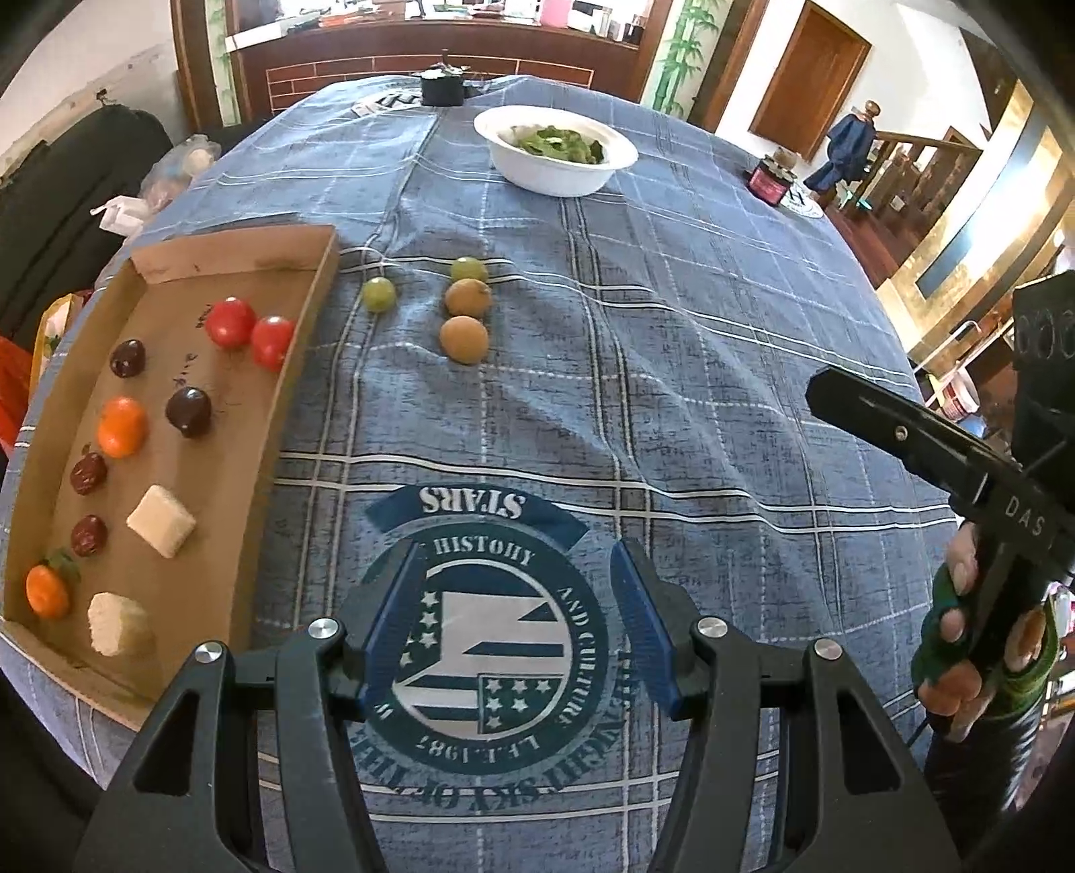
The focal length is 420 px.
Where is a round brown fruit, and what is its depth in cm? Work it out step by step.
Pixel: (464, 338)
Edge pixels: (440, 331), (488, 347)
Size in the image = sqrt((488 - 440)^2 + (347 - 331)^2) = 51 px
Actual size: about 2.8 cm
Distance from the camera = focal length * actual size / size in the image = 420 * 2.8 / 51 = 23.1 cm
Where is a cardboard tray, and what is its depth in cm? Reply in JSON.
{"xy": [195, 598], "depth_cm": 14.9}
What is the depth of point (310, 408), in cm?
20.6
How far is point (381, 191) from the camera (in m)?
0.303
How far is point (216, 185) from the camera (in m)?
0.290
